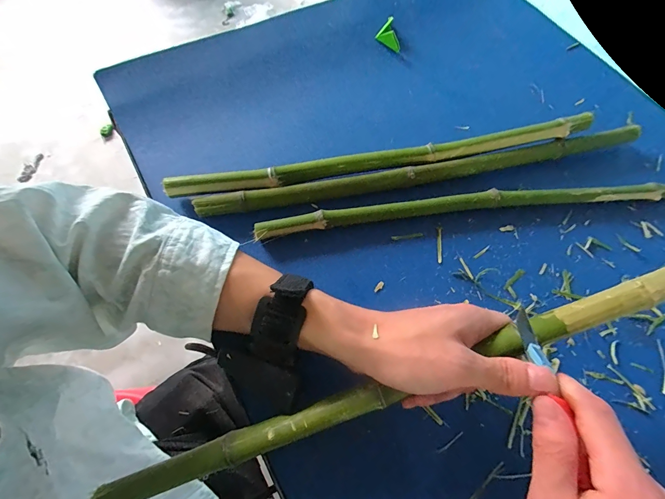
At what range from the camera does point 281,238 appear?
0.323m

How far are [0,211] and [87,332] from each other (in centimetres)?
10.9

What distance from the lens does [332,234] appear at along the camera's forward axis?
1.087 ft

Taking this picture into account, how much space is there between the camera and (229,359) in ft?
0.834

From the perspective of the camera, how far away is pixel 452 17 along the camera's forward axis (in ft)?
1.568

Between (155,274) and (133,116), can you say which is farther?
(133,116)

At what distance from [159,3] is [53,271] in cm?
221.7

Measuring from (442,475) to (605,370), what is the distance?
0.180 metres

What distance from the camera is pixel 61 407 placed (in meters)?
0.315

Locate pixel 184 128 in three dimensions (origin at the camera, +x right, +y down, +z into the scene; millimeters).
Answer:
(-178, -145, 385)

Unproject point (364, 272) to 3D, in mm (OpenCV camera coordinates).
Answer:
(32, 23, 322)

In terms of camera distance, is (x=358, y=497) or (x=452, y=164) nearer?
(x=358, y=497)

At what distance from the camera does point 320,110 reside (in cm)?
40.9

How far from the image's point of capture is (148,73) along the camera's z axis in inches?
15.57

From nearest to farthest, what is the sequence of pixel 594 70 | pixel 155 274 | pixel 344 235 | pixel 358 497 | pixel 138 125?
pixel 155 274 → pixel 358 497 → pixel 344 235 → pixel 138 125 → pixel 594 70

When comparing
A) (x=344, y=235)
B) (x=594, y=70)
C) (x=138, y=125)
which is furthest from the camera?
(x=594, y=70)

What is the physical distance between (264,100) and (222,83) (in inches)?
2.37

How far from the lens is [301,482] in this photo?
265 mm

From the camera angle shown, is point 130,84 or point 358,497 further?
point 130,84

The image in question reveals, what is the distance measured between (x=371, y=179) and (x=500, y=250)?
155 mm

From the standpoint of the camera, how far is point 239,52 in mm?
417

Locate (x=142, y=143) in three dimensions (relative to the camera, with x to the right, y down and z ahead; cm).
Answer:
(-22.1, -12.3, 37.3)

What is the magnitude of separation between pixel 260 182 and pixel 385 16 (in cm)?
32.9
